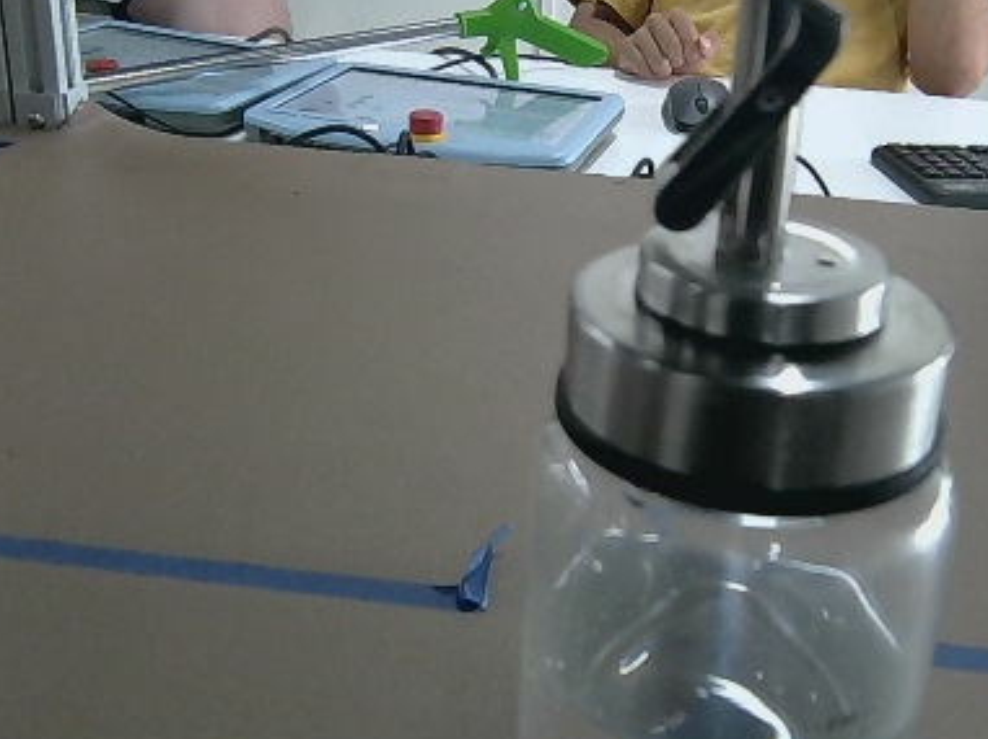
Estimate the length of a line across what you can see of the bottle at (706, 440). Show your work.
Real size ≈ 5.2 cm
Edge pixels: (555, 422), (949, 469)
Size in pixels = √((949 - 555)² + (469 - 422)²) = 397 px
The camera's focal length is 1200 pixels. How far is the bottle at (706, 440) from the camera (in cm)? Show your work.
Distance from the camera = focal length × real size / size in pixels = 1200 × 5.2 / 397 = 15.7 cm
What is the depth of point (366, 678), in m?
0.32
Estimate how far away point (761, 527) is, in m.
0.14
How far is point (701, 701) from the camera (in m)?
0.15
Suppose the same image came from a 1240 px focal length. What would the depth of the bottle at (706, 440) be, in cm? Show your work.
Distance from the camera = focal length × real size / size in pixels = 1240 × 5.2 / 397 = 16.2 cm
